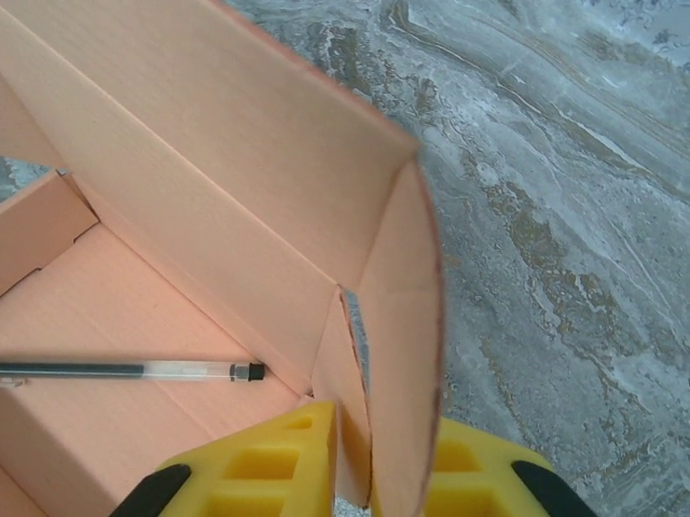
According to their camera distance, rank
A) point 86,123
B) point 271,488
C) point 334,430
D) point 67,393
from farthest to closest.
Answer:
1. point 67,393
2. point 86,123
3. point 334,430
4. point 271,488

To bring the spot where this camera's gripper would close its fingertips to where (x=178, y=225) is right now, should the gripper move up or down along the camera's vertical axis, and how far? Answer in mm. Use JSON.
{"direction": "up", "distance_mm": 46}

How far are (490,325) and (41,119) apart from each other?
21.7 cm

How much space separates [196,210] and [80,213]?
0.130 metres

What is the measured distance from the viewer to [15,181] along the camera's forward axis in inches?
8.86

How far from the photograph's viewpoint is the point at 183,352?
199mm

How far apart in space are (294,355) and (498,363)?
0.383 ft

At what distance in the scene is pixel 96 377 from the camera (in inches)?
7.42

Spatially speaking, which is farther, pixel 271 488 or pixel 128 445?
pixel 128 445

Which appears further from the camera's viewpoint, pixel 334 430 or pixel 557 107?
pixel 557 107

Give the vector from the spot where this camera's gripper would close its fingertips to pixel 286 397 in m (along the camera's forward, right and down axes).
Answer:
(0.101, -0.029, 0.029)

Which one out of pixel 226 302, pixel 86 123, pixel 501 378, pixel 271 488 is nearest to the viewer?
pixel 271 488

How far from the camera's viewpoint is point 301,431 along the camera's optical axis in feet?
0.247

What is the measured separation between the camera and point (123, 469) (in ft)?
0.581

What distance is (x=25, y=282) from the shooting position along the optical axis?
20.3 cm

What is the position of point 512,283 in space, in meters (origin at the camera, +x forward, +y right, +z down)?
(0.233, 0.092, 0.014)

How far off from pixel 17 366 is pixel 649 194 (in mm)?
362

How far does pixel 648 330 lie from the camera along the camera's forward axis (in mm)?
231

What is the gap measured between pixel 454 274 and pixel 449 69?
0.153 m

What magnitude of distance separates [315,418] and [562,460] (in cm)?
17.5

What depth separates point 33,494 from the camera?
17.1cm

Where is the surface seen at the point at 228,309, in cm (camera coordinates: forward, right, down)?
(16.8, -4.7, 2.0)

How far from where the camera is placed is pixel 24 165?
229 millimetres

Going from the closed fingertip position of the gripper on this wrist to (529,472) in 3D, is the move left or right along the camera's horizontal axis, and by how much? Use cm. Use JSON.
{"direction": "right", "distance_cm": 2.6}

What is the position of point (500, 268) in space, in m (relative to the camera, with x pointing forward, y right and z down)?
(0.236, 0.087, 0.005)

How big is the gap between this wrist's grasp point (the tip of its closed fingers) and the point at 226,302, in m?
0.084

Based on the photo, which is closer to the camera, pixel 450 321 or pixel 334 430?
pixel 334 430
